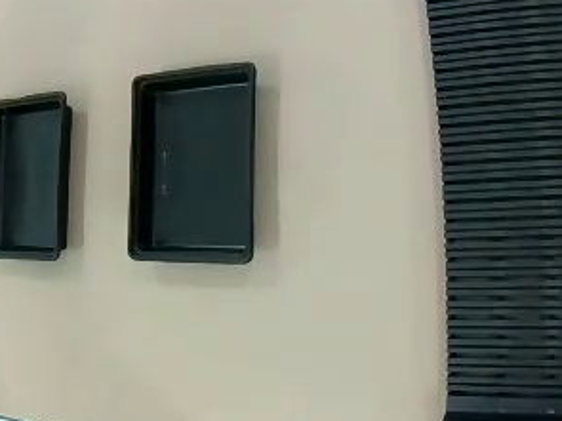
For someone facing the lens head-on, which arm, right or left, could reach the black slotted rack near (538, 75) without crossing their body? left
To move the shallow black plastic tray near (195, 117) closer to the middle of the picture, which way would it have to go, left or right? right
